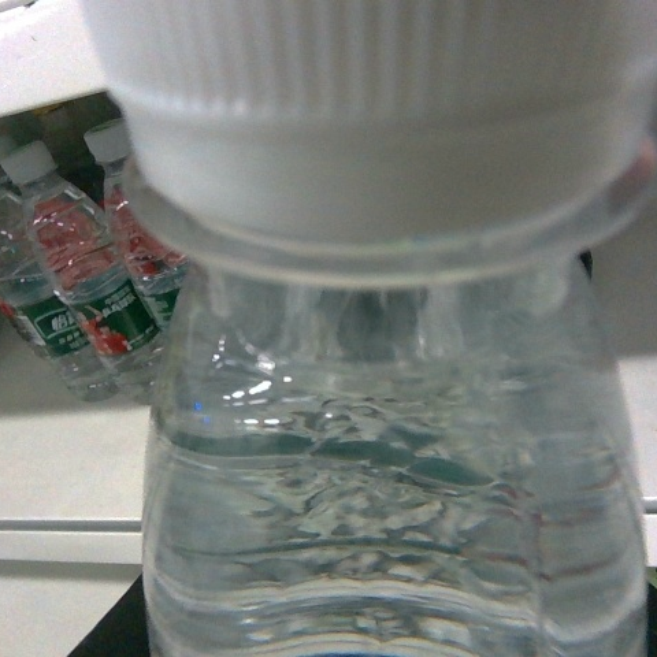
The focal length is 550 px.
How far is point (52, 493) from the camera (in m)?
0.429
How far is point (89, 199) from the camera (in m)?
0.394
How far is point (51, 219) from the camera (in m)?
0.381
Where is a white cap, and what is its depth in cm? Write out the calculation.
Location: (30, 163)
Edges: (7, 174), (49, 153)
Span in the image = √((49 - 7)² + (174 - 153)²) = 47 px
Physical span ≈ 3.2 cm
Distance = focal length · physical span / span in the image = 550 · 3.2 / 47 = 37.4 cm
